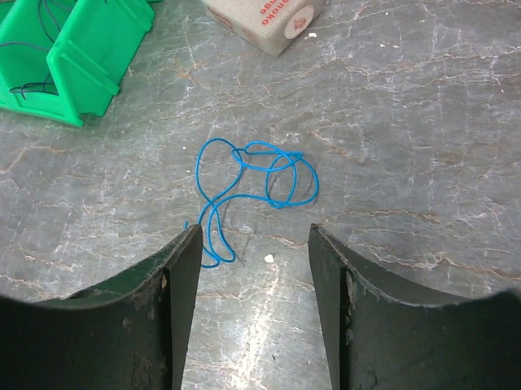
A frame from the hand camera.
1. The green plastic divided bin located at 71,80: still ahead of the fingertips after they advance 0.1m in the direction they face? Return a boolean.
true
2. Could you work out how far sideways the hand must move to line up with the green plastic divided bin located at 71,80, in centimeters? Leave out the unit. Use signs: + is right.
-18.0
